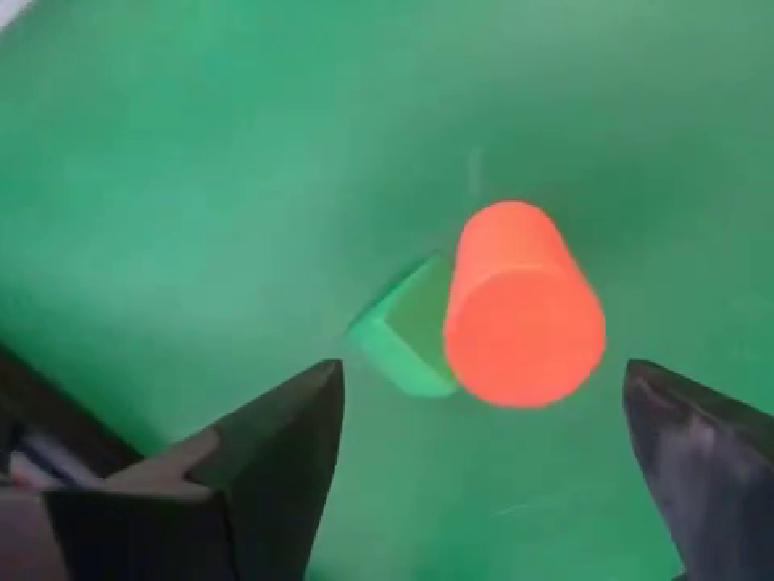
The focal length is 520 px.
nearest to tool tip (the orange-red cylinder at column 523, row 304 vs the small green block at column 403, row 330): orange-red cylinder
